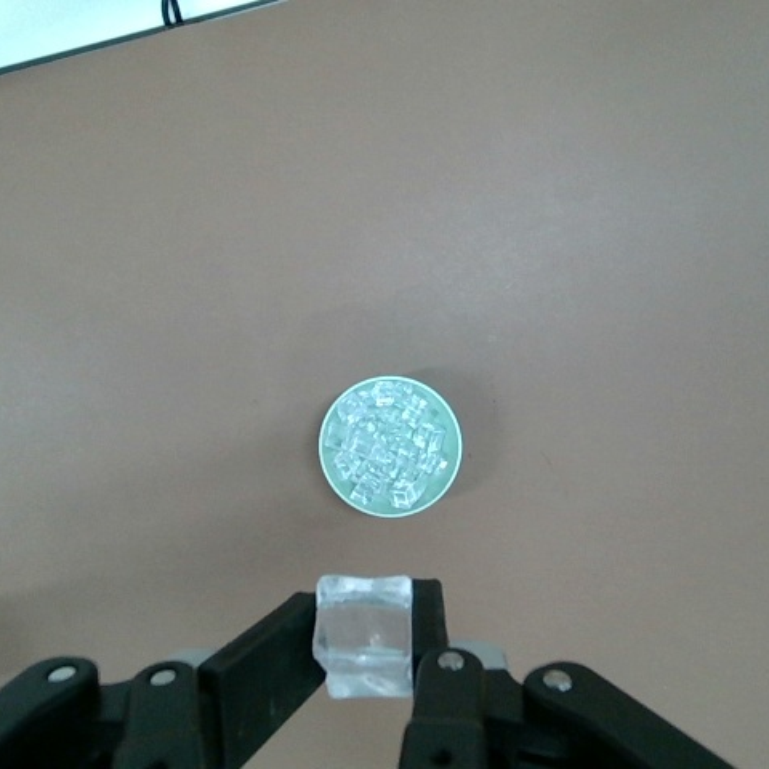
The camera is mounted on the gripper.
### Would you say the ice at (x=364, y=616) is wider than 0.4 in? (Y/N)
Y.

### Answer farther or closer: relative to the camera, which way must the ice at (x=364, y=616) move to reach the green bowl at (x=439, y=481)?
farther

